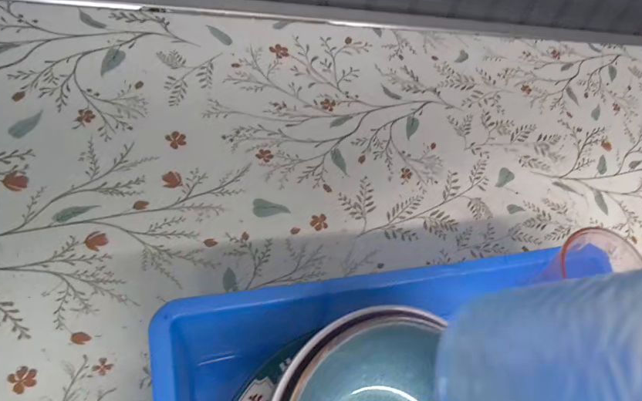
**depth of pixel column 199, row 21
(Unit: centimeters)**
61.2cm.

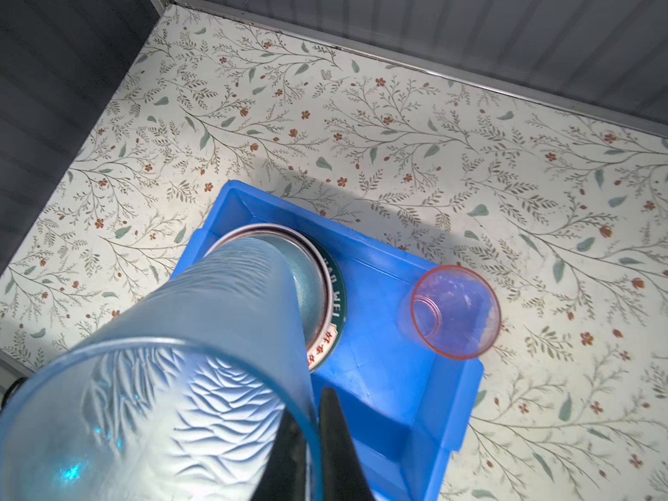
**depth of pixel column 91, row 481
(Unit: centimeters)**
8.3cm.

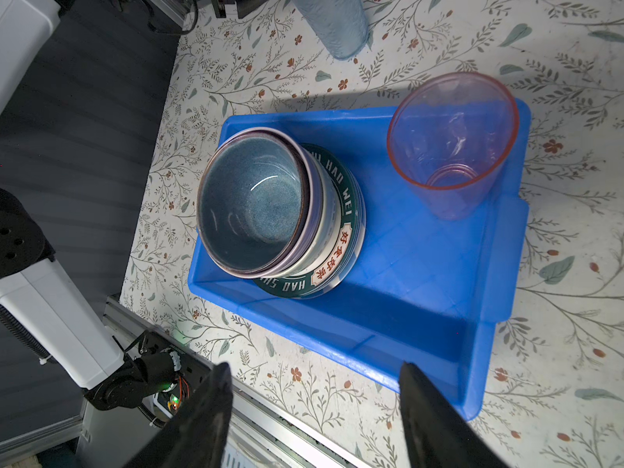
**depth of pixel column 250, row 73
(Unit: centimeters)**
51.6cm.

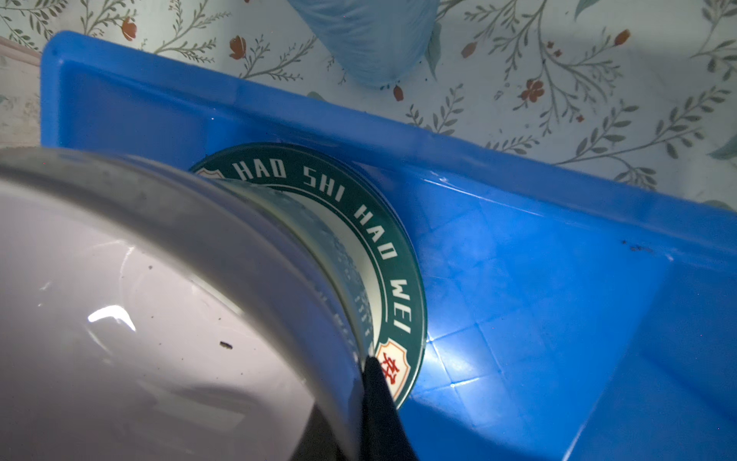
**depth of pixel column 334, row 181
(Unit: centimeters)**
15.2cm.

